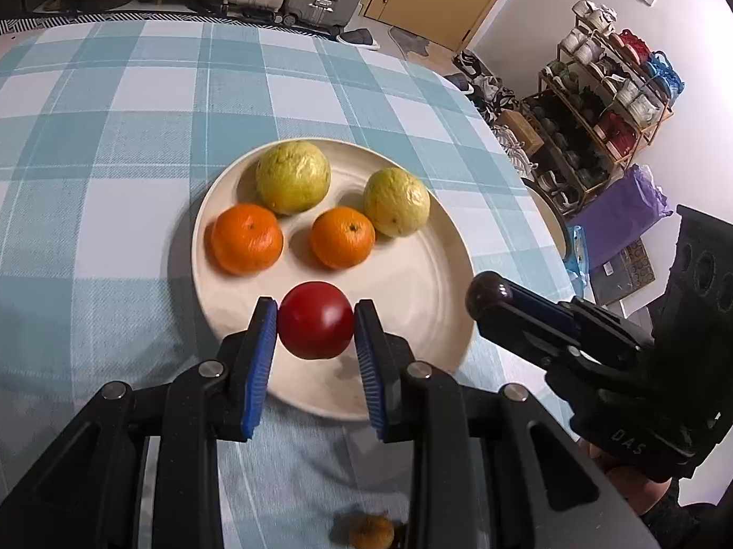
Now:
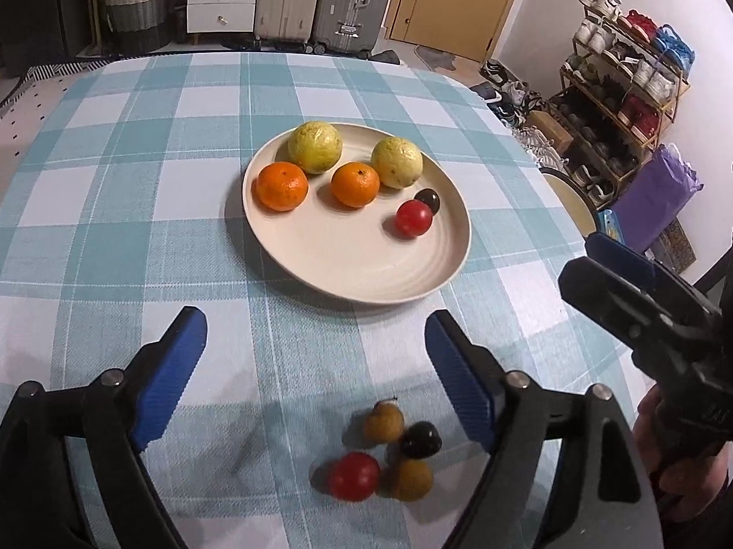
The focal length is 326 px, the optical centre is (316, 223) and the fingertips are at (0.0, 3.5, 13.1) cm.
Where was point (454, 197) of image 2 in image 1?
[458, 248]
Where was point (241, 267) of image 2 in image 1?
[192, 355]
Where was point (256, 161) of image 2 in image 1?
[213, 195]
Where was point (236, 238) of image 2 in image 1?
[183, 310]
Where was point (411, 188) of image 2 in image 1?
[411, 238]
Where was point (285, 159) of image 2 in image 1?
[252, 197]
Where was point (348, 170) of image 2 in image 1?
[336, 220]
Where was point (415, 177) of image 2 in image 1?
[419, 226]
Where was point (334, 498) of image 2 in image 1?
out of view
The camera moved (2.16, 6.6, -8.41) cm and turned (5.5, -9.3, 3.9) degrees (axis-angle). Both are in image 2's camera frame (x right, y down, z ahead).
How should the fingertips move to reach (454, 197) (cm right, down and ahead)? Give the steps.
Same point in image 1: (458, 248)
Lens distortion: small
Without the rotation = (458, 248) rotated by (-5.5, 9.3, -3.9) degrees = (531, 271)
Disparity in x = 531 - 454 = 77 px
Pixels from centre = 531 - 316 = 215 px
Depth = (focal length * move right - pixels from centre * move ahead) / disparity = (326 * 2.16 - 215 * (-8.41)) / 77 = (704.16 - (-1808.15)) / 77 = 2512.31 / 77 = 32.6 cm
Right of the camera: about 14.7 cm
Down from the camera: about -2.8 cm
From the fingertips = (right, down, depth) - fingertips = (14.7, -2.8, 32.6) - (0.0, 3.5, 13.1) = (14.7, -6.3, 19.5) cm
Would closing now pinch that exact spot? no
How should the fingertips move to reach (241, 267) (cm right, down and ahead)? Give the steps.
Same point in image 1: (192, 355)
Lens distortion: too large to triangulate
Depth: about 26.5 cm
Right of the camera: about -6.2 cm
Down from the camera: about 3.7 cm
From the fingertips = (right, down, depth) - fingertips = (-6.2, 3.7, 26.5) - (0.0, 3.5, 13.1) = (-6.2, 0.2, 13.4) cm
Would closing now pinch that exact spot? no
